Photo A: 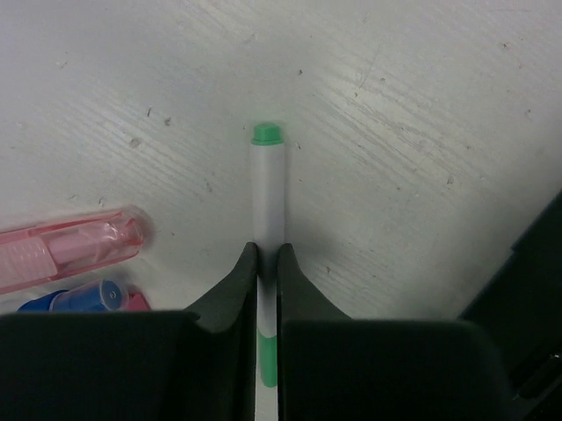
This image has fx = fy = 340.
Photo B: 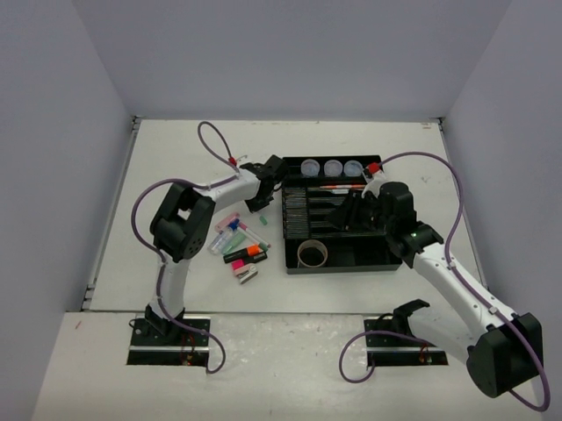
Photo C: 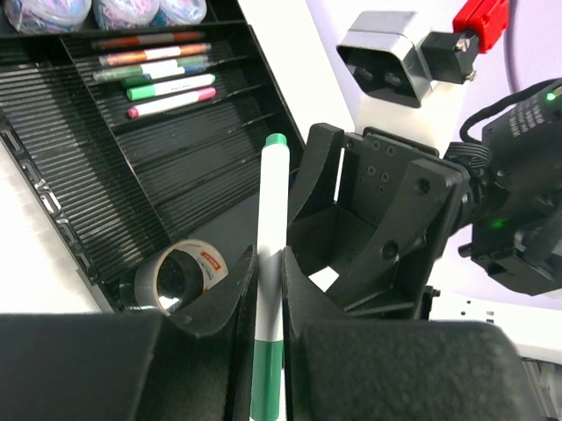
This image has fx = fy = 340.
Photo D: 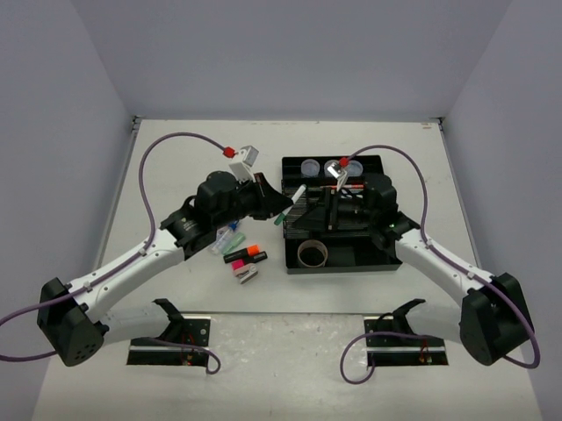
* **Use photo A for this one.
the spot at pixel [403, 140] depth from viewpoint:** 136 mm
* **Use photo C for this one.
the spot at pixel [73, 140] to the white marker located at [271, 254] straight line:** 283 mm
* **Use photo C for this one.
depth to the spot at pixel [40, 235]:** 299 mm
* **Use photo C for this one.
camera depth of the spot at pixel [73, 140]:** 325 mm
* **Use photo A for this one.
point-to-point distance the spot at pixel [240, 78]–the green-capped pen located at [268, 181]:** 40 mm
